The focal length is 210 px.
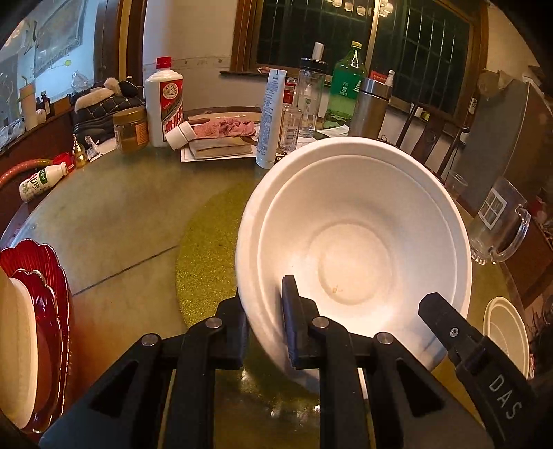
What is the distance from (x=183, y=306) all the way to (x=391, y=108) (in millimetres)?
1652

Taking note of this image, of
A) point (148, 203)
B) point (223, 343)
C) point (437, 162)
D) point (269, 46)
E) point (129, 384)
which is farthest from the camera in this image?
point (269, 46)

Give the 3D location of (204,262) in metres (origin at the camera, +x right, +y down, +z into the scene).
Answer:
(-0.060, 0.035, 0.201)

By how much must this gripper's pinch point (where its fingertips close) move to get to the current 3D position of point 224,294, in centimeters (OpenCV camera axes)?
(-3.7, 2.5, 4.8)

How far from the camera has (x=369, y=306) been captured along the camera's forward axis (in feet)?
0.448

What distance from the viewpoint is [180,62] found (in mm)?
1208

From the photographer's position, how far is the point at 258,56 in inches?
49.01

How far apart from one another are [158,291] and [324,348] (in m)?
0.178

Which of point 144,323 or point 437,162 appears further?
point 437,162

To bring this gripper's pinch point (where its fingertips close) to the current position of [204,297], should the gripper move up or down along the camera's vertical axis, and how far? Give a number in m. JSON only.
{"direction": "down", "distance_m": 0.027}

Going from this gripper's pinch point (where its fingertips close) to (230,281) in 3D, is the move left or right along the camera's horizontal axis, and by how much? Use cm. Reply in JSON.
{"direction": "left", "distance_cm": 3.3}

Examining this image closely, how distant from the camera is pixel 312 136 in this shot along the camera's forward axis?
0.510 m

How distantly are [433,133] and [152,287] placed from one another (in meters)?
1.453

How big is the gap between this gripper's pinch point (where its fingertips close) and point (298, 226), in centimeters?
4.2

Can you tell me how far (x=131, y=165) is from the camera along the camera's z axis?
0.343 meters

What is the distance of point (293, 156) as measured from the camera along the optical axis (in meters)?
0.122

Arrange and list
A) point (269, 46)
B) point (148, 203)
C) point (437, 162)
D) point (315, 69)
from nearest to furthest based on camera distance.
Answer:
1. point (148, 203)
2. point (315, 69)
3. point (437, 162)
4. point (269, 46)

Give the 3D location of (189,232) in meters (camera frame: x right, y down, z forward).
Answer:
(-0.085, 0.007, 0.226)

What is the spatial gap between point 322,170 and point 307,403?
173 millimetres

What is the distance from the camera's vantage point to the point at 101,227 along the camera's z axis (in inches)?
9.02

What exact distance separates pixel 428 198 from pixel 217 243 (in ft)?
0.651

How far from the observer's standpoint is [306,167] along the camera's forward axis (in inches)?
5.10

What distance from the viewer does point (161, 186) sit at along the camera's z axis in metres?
0.308

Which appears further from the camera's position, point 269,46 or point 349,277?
point 269,46

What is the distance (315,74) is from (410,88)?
4.858 ft

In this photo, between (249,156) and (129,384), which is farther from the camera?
(249,156)

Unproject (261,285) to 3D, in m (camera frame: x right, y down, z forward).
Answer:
(-0.002, 0.029, 0.103)
